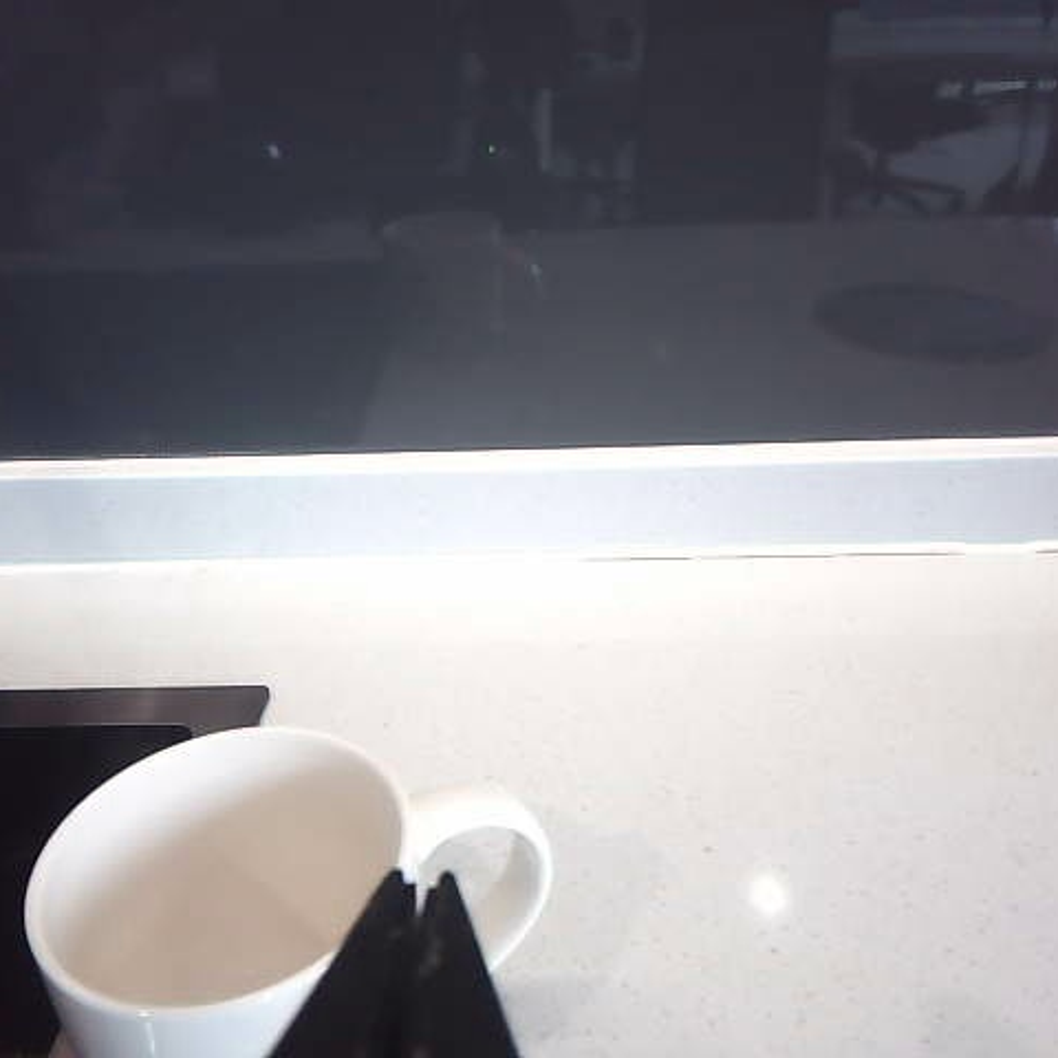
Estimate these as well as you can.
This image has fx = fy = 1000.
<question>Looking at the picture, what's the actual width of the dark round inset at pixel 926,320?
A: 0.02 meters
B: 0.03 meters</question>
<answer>B</answer>
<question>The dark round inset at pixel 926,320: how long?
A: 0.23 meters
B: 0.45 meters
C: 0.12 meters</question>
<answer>C</answer>
